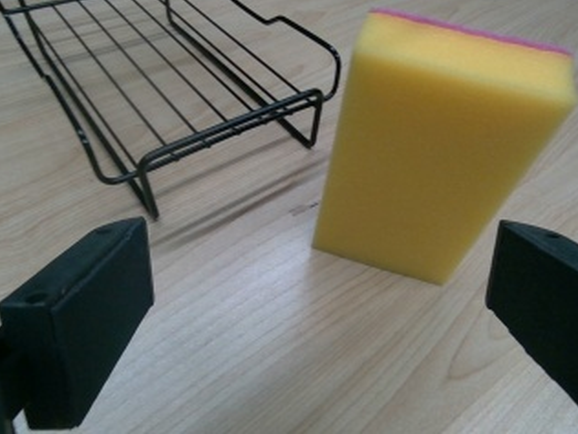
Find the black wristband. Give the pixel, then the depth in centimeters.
I don't see the black wristband anywhere in the frame.

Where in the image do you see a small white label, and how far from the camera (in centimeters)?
I can't spot any small white label.

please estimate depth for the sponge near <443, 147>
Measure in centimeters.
The depth is 13.9 centimetres.

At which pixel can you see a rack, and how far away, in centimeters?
<169, 96>, 27.9 centimetres

